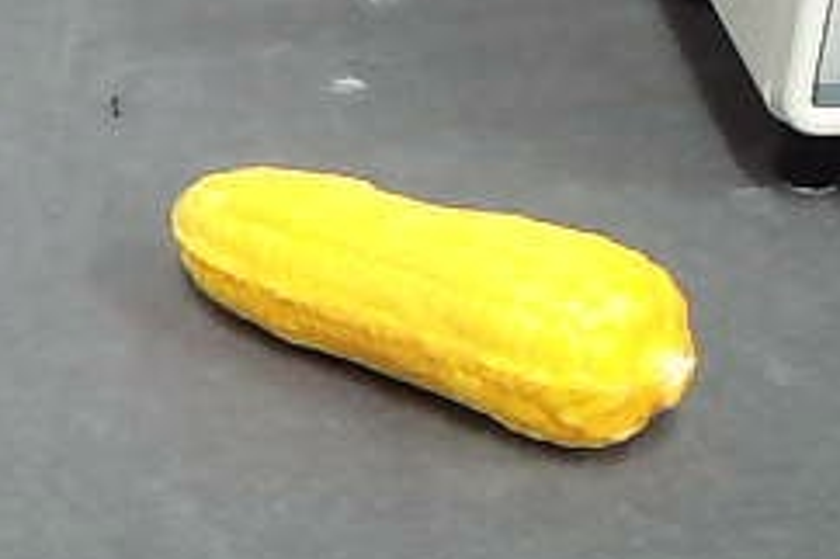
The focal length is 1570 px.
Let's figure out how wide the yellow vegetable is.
about 4.0 centimetres
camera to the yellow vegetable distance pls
about 32.8 centimetres
